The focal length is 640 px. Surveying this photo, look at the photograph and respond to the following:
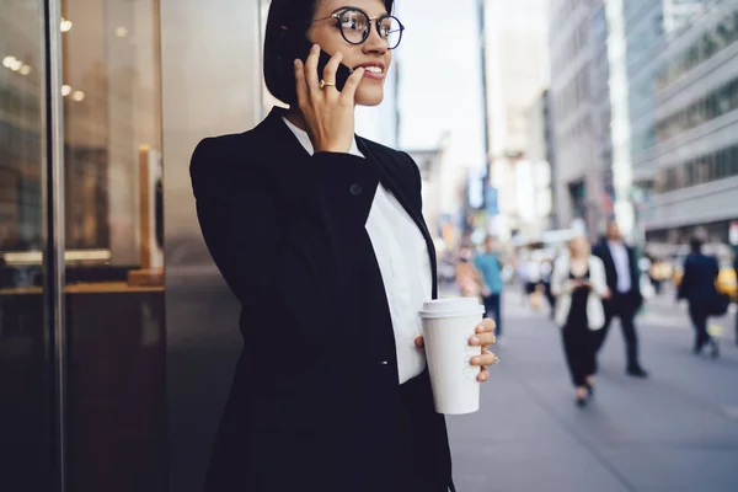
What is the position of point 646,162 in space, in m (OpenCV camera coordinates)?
(21.46, -6.42, 49.22)

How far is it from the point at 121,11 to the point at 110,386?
5.86 ft

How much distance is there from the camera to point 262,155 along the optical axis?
4.29ft

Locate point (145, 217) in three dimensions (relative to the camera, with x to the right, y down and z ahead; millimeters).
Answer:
(-1142, -148, 3256)

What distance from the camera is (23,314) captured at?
9.43 feet

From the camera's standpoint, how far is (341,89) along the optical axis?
4.36 feet

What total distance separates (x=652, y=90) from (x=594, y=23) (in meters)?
12.0

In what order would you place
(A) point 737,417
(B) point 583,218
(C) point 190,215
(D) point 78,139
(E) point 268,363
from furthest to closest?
(B) point 583,218, (A) point 737,417, (D) point 78,139, (C) point 190,215, (E) point 268,363

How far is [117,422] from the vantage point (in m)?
2.85

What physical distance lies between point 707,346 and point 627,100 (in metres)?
45.7

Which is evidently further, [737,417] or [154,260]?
[737,417]

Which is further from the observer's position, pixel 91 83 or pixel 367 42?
pixel 91 83

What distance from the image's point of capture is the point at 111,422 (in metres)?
2.85

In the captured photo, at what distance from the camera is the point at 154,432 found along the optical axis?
2.83 meters

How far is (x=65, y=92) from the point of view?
3.03 meters

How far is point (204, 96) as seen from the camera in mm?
2678

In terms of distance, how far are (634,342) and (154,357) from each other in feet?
24.5

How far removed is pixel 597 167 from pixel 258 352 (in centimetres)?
5934

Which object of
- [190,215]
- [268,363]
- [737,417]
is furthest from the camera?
[737,417]

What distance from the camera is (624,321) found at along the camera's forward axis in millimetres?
8680

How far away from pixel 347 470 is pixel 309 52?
871 mm

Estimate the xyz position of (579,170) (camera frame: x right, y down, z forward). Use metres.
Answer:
(20.40, -7.32, 61.53)

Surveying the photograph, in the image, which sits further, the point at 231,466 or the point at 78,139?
the point at 78,139
